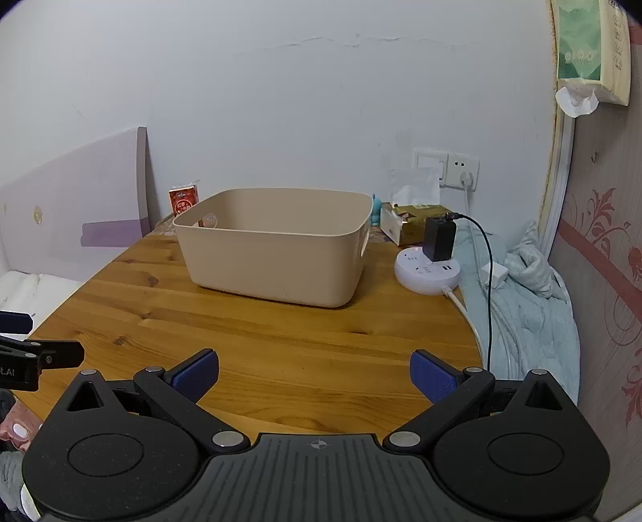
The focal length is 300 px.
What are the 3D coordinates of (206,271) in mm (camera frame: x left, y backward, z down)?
(174, -437, -18)

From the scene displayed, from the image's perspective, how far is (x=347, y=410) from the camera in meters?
0.284

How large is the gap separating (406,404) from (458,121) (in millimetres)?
661

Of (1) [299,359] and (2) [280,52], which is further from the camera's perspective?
(2) [280,52]

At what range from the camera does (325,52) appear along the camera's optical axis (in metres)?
0.568

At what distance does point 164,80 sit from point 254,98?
312mm

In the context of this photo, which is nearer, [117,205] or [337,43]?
[337,43]

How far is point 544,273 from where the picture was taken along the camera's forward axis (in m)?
0.519

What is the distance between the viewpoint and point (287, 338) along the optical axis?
14.84 inches

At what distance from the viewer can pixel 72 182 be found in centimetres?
79.3

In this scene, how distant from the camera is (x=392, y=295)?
450 millimetres

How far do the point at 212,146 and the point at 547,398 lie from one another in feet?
2.903

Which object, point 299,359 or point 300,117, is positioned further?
point 300,117

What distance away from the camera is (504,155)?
2.028ft

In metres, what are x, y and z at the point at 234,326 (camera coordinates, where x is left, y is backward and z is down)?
(0.118, -0.397, 0.060)

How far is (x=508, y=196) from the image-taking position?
2.199 feet

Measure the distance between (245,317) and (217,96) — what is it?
0.631 meters

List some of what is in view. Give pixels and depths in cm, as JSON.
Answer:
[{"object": "power strip", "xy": [427, 269], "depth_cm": 45.5}]
